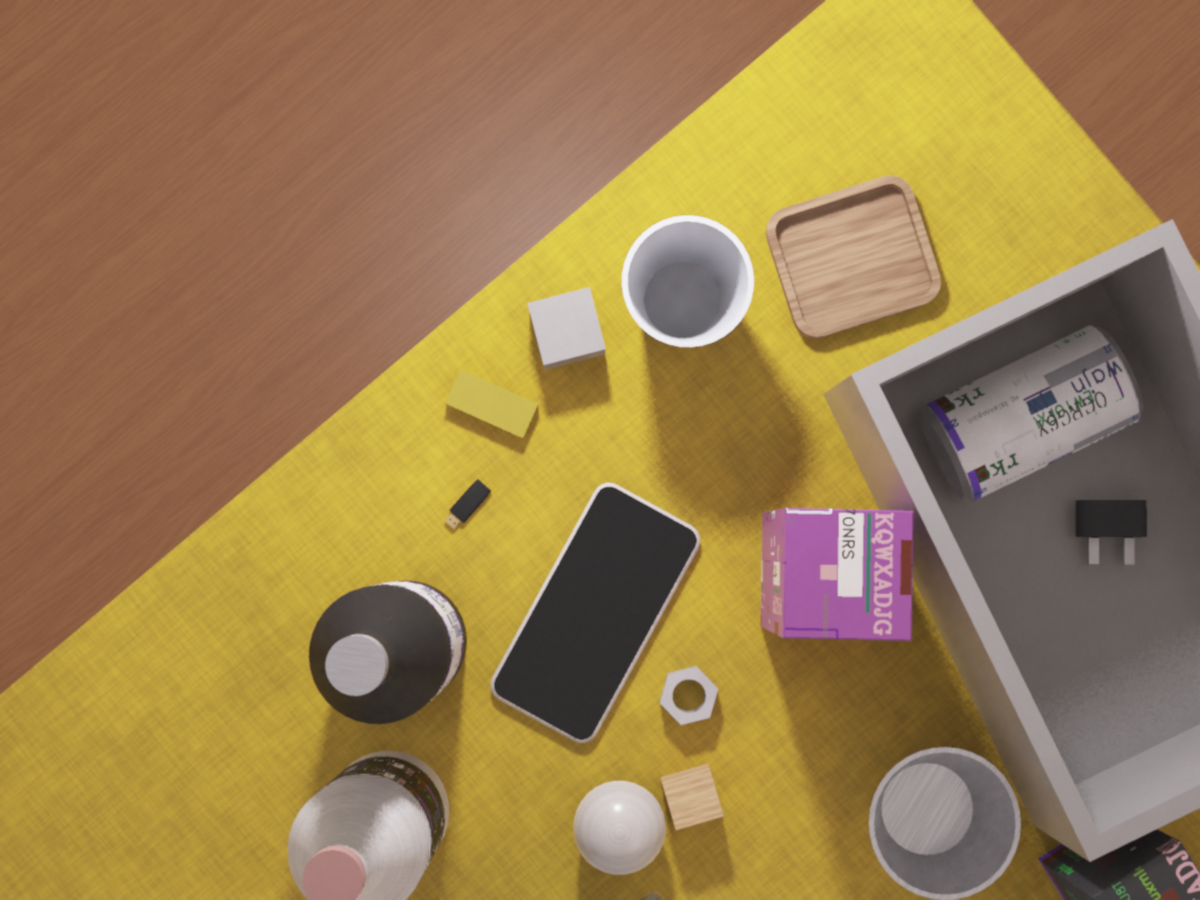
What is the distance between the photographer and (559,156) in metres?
2.381

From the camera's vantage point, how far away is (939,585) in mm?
1361

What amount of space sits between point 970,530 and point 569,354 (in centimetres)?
27.6

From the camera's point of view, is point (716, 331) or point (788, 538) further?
point (716, 331)

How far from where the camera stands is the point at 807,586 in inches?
50.36

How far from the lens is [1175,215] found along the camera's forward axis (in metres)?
2.377

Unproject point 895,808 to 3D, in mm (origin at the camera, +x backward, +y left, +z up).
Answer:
(-1459, -185, -224)

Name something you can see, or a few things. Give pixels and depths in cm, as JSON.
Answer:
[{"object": "plug", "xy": [467, 503], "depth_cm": 146.6}]

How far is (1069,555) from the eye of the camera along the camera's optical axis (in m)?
1.466

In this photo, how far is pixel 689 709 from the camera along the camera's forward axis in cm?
146.6

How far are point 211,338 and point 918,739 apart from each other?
1.126m

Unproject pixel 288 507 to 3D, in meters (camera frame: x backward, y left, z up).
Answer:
(-1.471, 0.196, -0.036)

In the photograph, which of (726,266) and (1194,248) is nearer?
(726,266)

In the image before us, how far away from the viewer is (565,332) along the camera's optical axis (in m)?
1.436

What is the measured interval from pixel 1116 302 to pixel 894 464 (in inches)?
9.57

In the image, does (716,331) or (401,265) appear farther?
(401,265)

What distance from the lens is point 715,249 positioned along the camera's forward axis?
55.58 inches

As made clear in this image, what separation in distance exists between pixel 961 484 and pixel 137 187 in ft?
4.010
